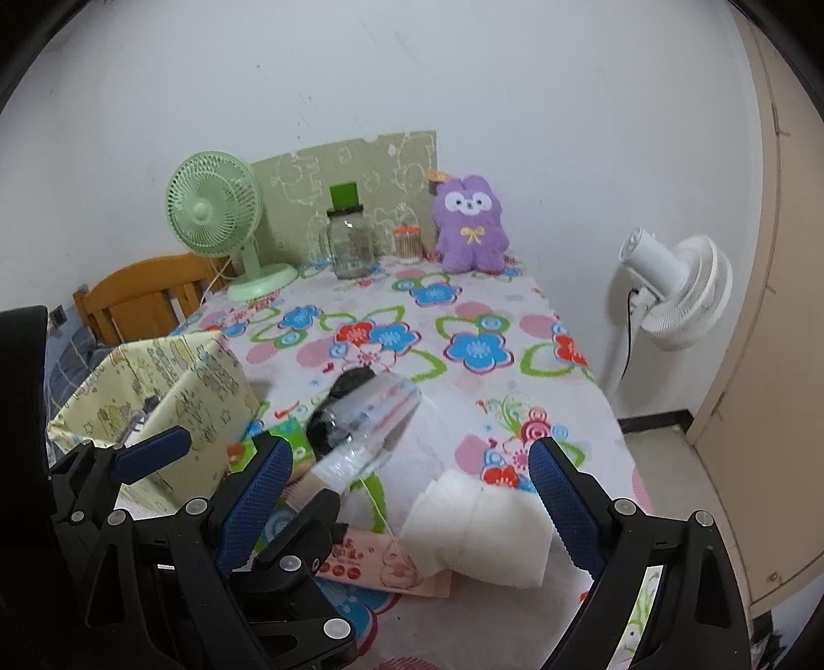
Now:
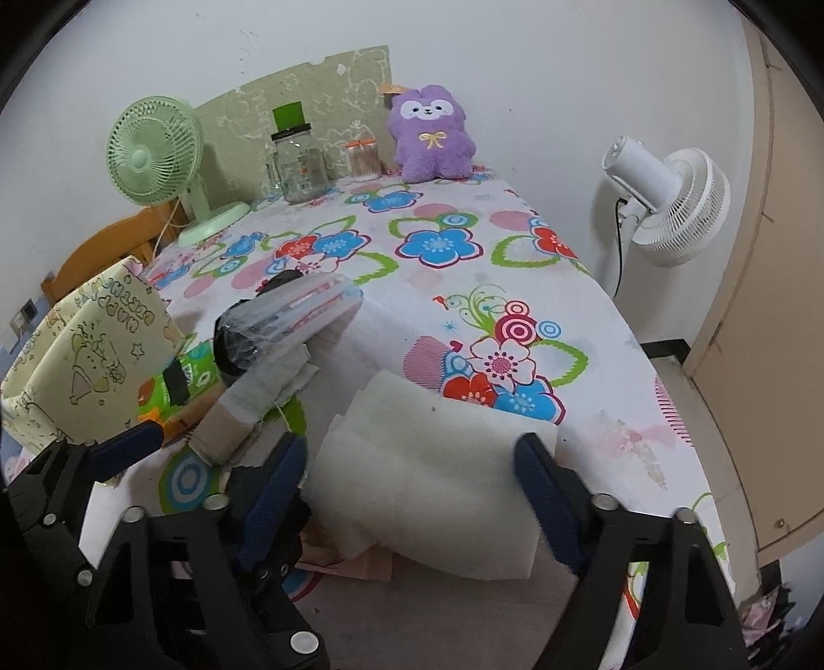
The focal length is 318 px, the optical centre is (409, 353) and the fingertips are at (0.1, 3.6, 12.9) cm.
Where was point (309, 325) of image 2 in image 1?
[389, 423]
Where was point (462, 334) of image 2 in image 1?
[497, 434]
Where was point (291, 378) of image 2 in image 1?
[371, 459]
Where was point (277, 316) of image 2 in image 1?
[367, 415]
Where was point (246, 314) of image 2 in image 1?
[344, 412]
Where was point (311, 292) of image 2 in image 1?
[386, 394]
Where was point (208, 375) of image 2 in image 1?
[303, 451]
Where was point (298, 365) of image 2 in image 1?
[377, 450]
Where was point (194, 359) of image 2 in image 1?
[284, 432]
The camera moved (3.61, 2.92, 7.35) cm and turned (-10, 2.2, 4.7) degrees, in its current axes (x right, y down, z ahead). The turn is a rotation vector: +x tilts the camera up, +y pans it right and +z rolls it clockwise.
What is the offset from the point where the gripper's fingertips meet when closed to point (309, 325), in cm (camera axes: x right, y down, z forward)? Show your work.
Match in image 1: (389, 423)
Lens distortion: small
Corrected for the turn = (389, 423) rotated by (10, -2.2, -4.7) degrees = (381, 368)
Shift in x = 381 - 309 = 72 px
Pixels from centre = 381 - 409 = -28 px
Depth = (focal length × move right - pixels from centre × move ahead) / shift = (318 × 3.61 - (-28) × 7.35) / 72 = (1147.98 - (-205.8)) / 72 = 1353.78 / 72 = 18.8 cm
Right of the camera ≈ -6.1 cm
Down from the camera ≈ -1.7 cm
From the fingertips = (right, down, depth) - fingertips = (-6.1, -1.7, 18.8) - (0.1, 3.6, 12.9) = (-6.2, -5.3, 5.9) cm
Between the fingers? no
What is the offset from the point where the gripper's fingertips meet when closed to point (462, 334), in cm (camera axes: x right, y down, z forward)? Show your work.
Match in image 1: (497, 434)
Lens distortion: too large to triangulate
Estimated depth ≈ 19.6 cm
Right of the camera = (x - centre x) × depth / focal length = (462 - 409) × 19.6 / 318 = 3.3 cm
Down from the camera = (y - centre y) × depth / focal length = (334 - 353) × 19.6 / 318 = -1.2 cm
From the fingertips = (right, down, depth) - fingertips = (3.3, -1.2, 19.6) - (0.1, 3.6, 12.9) = (3.2, -4.8, 6.7) cm
Between the fingers? no
